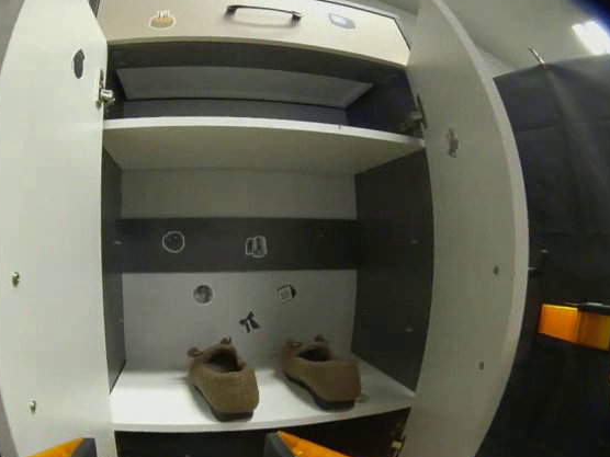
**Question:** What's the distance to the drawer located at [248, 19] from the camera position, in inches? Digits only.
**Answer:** 17.6

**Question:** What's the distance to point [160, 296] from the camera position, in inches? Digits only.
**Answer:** 24.6

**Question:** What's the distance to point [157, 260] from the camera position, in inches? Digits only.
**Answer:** 24.8

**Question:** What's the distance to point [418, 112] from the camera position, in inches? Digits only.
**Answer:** 20.4

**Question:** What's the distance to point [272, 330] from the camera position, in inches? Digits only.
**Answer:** 27.5

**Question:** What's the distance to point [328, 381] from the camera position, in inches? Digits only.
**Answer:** 17.6

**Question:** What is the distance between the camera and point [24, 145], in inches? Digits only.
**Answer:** 6.7

